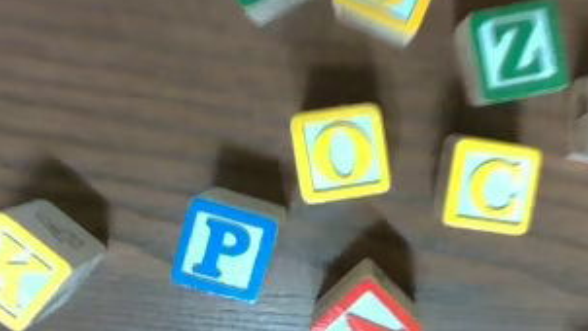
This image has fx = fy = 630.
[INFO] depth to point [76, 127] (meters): 0.25
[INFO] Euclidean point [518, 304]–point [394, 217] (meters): 0.06
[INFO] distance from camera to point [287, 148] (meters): 0.24
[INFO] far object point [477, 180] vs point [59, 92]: point [59, 92]
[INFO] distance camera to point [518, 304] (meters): 0.24
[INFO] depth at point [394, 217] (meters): 0.24
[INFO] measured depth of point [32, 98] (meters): 0.25
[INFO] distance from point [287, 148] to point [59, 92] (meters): 0.08
